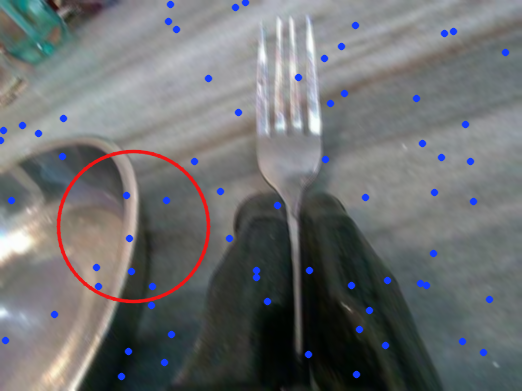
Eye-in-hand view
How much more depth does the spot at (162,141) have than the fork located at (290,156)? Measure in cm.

Roughly 4.1 centimetres.

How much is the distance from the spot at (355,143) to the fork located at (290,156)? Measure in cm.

Close to 2.5 centimetres.

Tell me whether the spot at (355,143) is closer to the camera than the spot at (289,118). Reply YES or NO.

YES

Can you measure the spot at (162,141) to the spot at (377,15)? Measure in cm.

It comes to 12.1 centimetres.

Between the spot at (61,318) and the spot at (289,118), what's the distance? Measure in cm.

Best guess: 11.5 centimetres.

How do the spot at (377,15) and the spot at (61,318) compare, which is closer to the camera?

The spot at (61,318) is nearer the lens.

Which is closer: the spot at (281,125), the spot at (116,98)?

The spot at (281,125) is closer.

